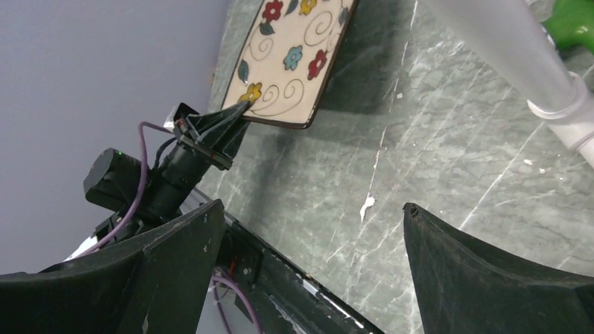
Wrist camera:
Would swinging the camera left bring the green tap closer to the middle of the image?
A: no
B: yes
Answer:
A
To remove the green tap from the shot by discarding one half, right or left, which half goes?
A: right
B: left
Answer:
A
